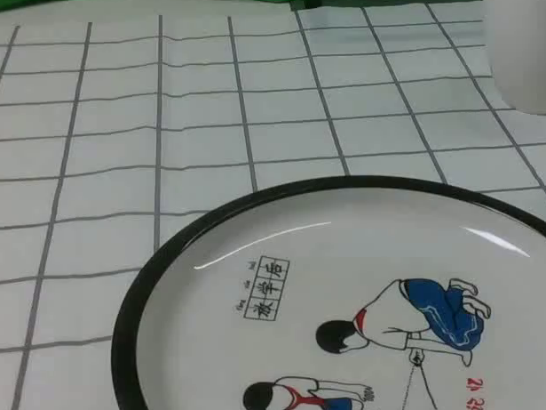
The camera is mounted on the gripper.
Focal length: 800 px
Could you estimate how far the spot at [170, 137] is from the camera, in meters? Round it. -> Around 0.44 m.
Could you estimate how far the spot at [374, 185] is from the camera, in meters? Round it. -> Around 0.36 m.
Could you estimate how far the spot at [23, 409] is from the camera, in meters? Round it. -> Around 0.29 m.
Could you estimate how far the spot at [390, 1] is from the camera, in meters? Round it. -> Around 0.59 m.
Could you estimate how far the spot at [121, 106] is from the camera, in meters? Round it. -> Around 0.47 m.
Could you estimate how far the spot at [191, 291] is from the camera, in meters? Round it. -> Around 0.32 m.
